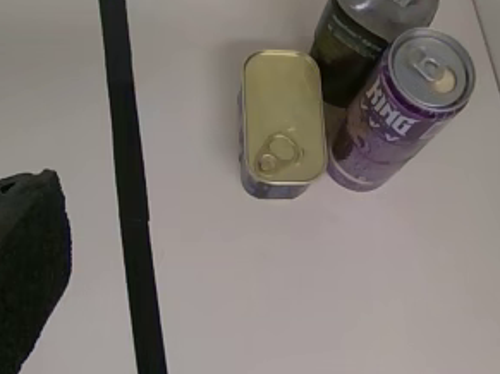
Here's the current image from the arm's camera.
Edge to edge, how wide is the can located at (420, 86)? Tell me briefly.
Measured across, the can located at (420, 86) comes to 0.052 m.
